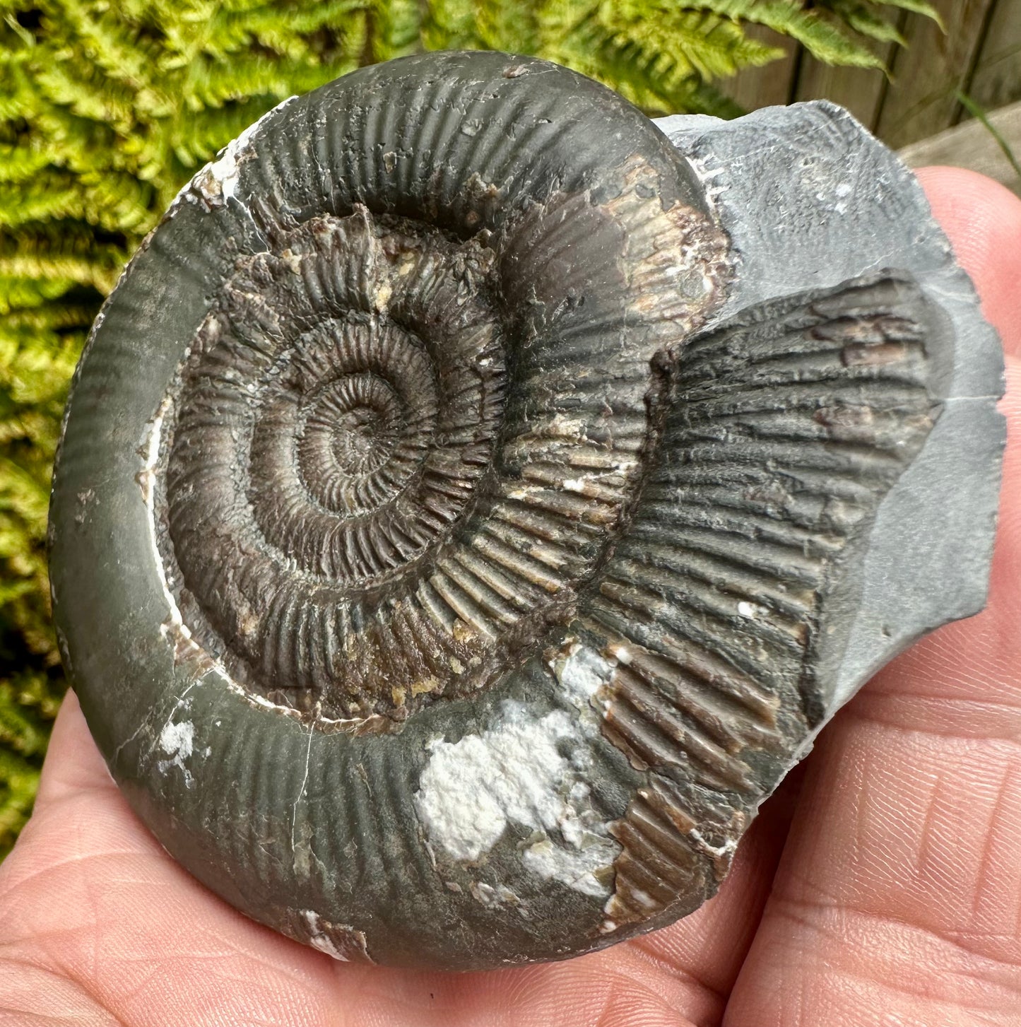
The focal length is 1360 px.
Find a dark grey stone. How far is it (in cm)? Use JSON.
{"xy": [511, 499], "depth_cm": 9.6}
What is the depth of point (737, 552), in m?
0.092
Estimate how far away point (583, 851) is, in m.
0.094
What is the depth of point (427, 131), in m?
0.104
